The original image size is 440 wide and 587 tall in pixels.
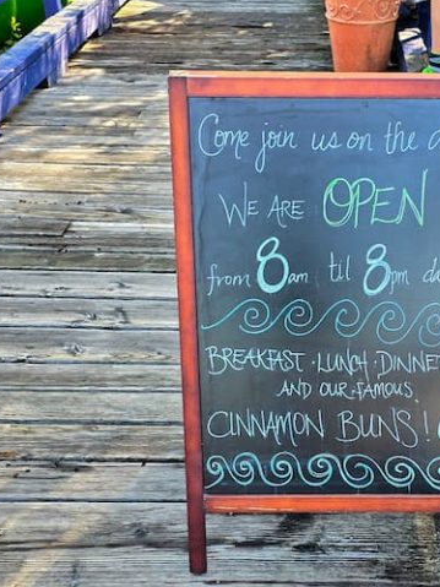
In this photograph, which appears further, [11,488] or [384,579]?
[11,488]

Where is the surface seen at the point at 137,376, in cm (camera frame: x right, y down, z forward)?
(-25, 26, 294)

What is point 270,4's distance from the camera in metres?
8.21

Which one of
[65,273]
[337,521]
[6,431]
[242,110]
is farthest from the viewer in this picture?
[65,273]

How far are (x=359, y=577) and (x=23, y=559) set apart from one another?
77 cm

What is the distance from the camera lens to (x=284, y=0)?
834 centimetres

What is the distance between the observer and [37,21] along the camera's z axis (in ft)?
28.9

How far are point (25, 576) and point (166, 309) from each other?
1.36 metres

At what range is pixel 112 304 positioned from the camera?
3.40m

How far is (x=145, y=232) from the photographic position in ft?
13.1

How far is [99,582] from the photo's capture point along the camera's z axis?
83.2 inches

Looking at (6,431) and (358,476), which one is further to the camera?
(6,431)

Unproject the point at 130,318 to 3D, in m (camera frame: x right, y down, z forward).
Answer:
(-0.30, 0.09, 3.30)

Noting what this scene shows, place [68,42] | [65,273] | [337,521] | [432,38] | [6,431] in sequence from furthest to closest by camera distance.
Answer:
[68,42] > [432,38] > [65,273] > [6,431] > [337,521]

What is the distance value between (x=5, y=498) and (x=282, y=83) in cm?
127

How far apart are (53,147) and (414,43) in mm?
2200

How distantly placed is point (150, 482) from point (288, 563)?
472mm

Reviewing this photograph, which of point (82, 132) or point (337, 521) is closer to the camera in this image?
point (337, 521)

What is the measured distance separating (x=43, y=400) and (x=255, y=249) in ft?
3.84

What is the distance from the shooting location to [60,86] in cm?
596

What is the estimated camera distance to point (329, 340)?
6.40ft

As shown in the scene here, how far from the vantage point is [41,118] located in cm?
536

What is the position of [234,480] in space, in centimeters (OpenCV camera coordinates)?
(3, 40, 203)
